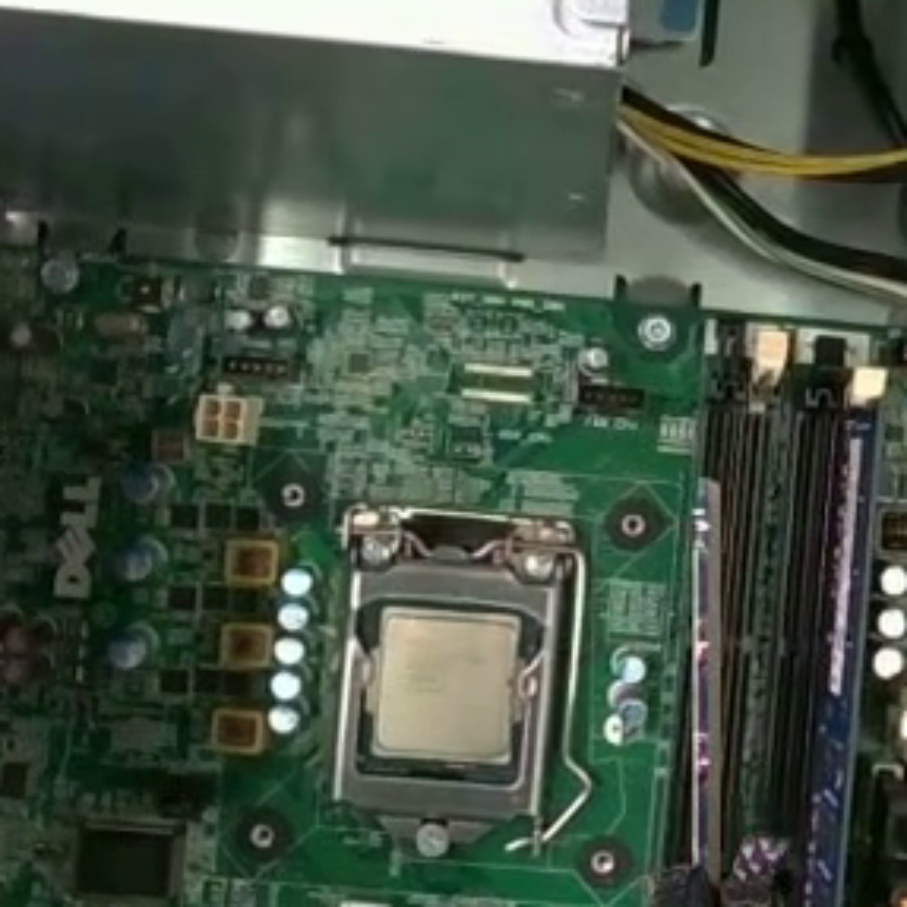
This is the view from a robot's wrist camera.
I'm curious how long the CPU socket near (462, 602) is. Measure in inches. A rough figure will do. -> about 3 in
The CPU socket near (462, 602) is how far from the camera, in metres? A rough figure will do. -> about 0.27 m
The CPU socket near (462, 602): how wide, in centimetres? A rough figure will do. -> about 5 cm
